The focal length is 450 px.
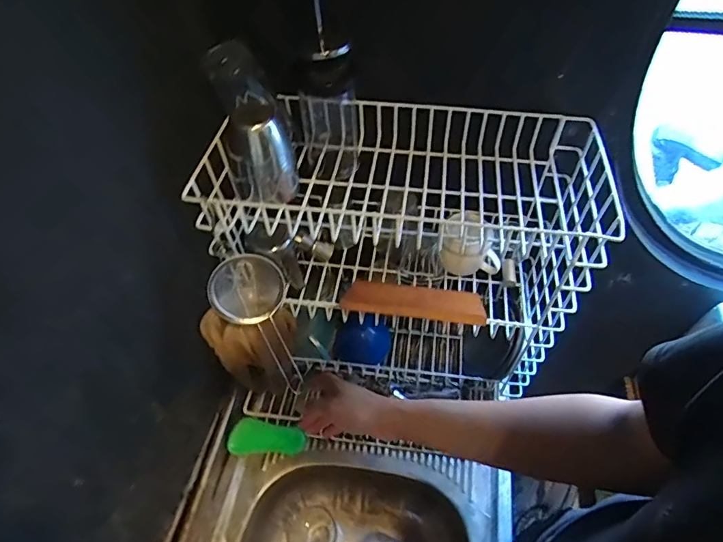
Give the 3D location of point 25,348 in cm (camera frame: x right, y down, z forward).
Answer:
(-27.3, 6.3, 38.1)

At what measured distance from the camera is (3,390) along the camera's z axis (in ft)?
1.204

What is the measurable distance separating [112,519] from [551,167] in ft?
2.334

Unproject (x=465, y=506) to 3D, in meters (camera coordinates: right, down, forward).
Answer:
(0.171, 0.383, 0.716)

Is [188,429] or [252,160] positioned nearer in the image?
[252,160]

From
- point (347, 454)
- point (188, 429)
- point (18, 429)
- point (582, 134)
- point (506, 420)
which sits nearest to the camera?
point (18, 429)

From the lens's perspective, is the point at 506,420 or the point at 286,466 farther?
the point at 286,466

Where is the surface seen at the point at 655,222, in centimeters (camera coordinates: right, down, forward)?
(52.8, -8.8, 76.8)

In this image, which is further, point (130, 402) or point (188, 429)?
point (188, 429)

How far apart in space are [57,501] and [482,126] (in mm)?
641

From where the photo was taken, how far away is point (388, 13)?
499 mm

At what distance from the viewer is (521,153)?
621 mm

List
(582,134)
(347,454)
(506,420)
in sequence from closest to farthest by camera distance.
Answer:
(506,420) < (582,134) < (347,454)

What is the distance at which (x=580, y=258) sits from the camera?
1.801 ft

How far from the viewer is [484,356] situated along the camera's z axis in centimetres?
82.1

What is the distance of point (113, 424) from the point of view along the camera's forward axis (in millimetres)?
509

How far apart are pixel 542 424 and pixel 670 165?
1.918 meters

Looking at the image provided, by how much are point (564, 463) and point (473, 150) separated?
413mm

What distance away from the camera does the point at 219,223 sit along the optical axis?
540 millimetres

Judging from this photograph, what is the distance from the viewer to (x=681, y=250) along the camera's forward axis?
0.798 m

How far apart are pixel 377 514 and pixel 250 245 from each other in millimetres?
540

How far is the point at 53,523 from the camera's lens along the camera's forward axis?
0.445 m

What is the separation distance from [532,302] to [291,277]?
419 mm
